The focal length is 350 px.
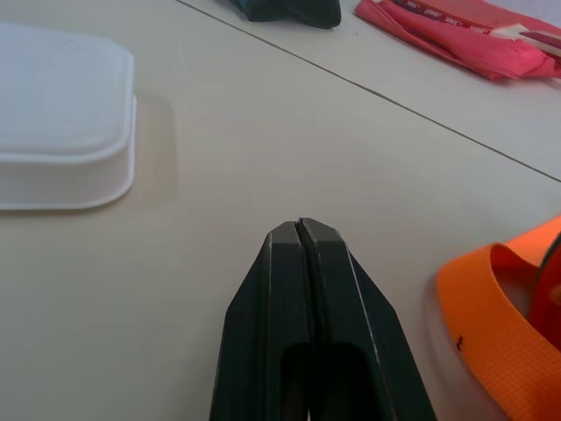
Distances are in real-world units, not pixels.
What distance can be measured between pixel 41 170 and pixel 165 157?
5.1cm

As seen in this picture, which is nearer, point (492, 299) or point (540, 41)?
point (492, 299)

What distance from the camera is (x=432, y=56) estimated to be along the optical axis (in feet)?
1.155

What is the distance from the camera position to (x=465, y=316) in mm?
110

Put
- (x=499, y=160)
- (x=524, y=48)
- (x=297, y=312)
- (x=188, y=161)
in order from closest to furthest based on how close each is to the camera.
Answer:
(x=297, y=312), (x=188, y=161), (x=499, y=160), (x=524, y=48)

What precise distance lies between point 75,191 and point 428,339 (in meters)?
0.126

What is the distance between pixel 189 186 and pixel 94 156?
0.039 meters

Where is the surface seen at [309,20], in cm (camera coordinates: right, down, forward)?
(3.0, -17.0, 30.8)

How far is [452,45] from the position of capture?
1.141ft

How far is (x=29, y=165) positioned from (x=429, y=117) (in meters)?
0.237

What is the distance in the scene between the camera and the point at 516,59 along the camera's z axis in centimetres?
33.0

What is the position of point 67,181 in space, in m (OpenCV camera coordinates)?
(-0.065, -0.009, 0.108)

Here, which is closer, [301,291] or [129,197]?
[301,291]

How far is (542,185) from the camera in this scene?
215 millimetres

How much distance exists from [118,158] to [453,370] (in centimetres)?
12.9

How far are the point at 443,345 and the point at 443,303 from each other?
0.014 metres

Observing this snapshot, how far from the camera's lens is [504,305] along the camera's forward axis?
0.099 metres

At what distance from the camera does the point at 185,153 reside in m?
0.150

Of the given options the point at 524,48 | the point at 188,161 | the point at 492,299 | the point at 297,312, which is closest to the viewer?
the point at 297,312

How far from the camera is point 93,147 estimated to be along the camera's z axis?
0.106 m

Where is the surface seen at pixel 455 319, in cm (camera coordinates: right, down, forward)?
(5.9, 3.6, 11.4)

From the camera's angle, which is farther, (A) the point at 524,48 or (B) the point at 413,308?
(A) the point at 524,48

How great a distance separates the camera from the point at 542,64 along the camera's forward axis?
355 millimetres
